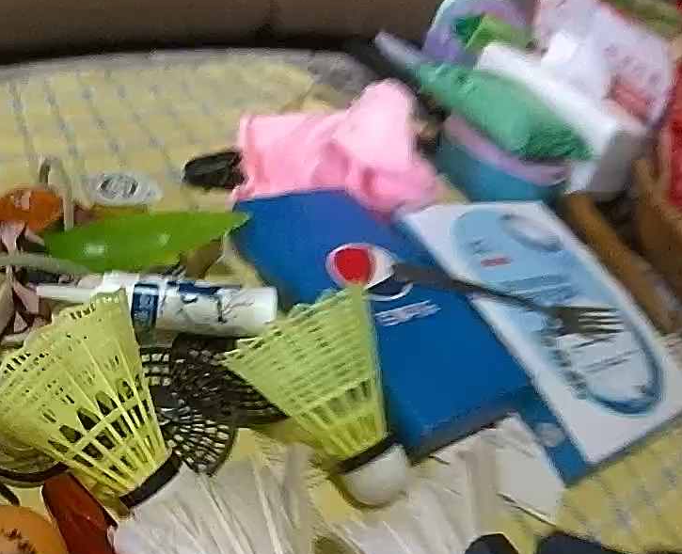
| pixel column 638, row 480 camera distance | 27 cm. |
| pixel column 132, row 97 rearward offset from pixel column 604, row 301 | 10 cm. |
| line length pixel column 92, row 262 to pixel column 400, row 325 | 15 cm. |
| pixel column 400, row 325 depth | 26 cm. |
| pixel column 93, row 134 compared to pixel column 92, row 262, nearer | Pixel column 92, row 262. |
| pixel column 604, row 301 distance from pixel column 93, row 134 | 36 cm. |
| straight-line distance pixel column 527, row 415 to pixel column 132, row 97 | 38 cm. |
